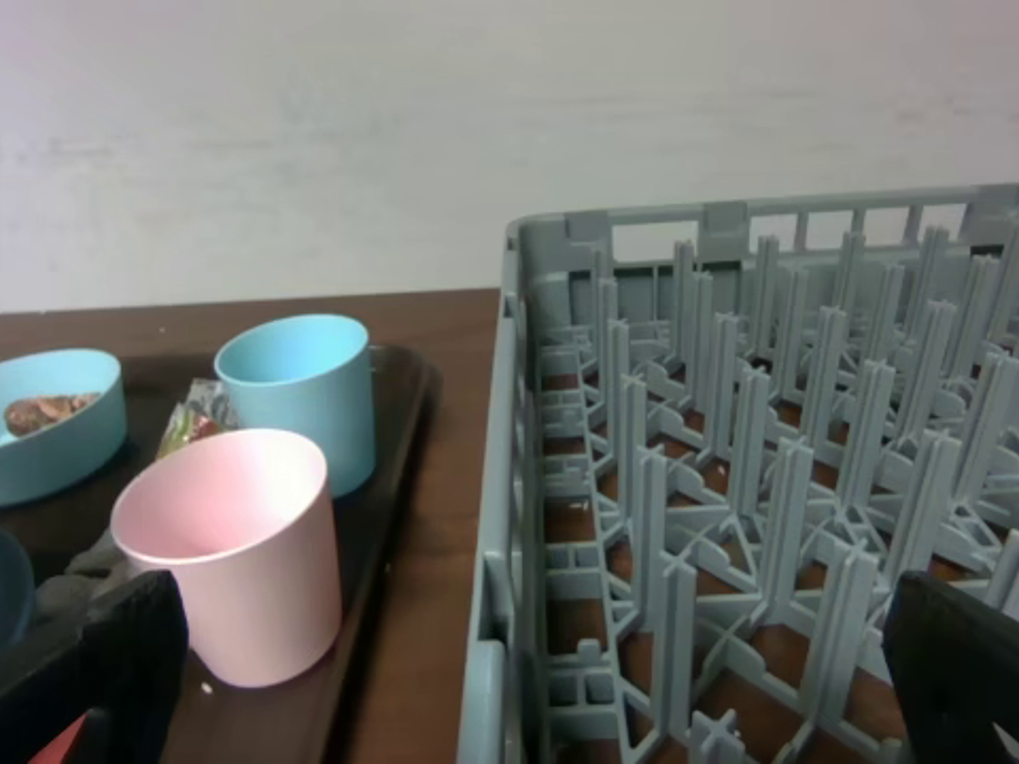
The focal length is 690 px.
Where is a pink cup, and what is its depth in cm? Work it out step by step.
Pixel: (221, 516)
Opposite edges: (183, 448), (328, 647)
Size in pixels = √((328 − 183)² + (647 − 448)²) = 246 px
Actual size ≈ 10.0 cm
Depth = focal length × actual size ÷ size in pixels = 690 × 10.0 ÷ 246 = 28.0 cm
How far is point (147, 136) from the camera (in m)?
0.573
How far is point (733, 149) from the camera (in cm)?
55.8
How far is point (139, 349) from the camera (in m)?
0.565
